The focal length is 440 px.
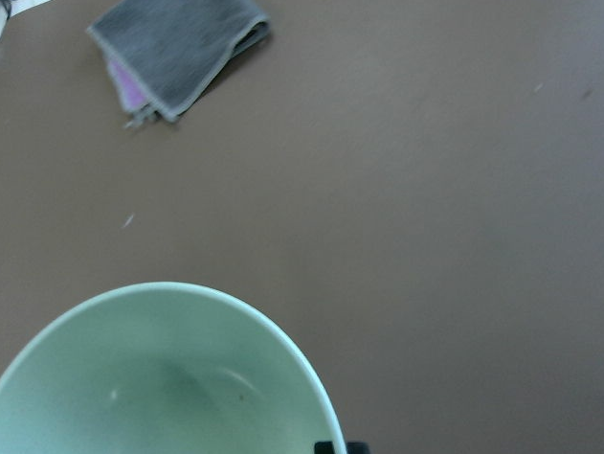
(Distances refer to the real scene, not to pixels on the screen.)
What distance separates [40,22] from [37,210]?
0.20 m

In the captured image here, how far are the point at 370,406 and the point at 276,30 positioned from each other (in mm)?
267

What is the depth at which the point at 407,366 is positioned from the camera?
232 millimetres

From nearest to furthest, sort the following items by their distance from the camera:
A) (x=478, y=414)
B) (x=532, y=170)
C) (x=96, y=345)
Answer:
(x=96, y=345), (x=478, y=414), (x=532, y=170)

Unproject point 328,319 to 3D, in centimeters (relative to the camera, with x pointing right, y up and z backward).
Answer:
(1.5, -5.2, -25.1)

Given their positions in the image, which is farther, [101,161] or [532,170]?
[101,161]

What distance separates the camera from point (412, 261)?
248 millimetres

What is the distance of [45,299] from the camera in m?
0.32

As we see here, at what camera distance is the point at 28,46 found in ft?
1.36

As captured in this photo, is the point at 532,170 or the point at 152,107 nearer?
the point at 532,170

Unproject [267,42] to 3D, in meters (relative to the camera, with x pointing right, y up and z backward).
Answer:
(-0.026, 0.138, -0.330)

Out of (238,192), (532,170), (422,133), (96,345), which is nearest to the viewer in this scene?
(96,345)

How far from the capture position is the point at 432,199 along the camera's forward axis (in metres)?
0.26

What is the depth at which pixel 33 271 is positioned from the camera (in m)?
0.33

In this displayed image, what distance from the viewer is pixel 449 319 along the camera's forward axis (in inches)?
9.15

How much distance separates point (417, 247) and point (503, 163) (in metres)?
0.07

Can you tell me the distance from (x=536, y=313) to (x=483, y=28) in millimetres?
180

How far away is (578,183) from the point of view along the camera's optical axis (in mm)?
233

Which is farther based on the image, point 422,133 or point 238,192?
point 238,192

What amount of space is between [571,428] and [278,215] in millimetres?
189

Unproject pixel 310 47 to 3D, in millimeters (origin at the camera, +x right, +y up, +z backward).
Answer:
(6, 128, -316)

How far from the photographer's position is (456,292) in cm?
23.6

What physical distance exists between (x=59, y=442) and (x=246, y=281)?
127mm
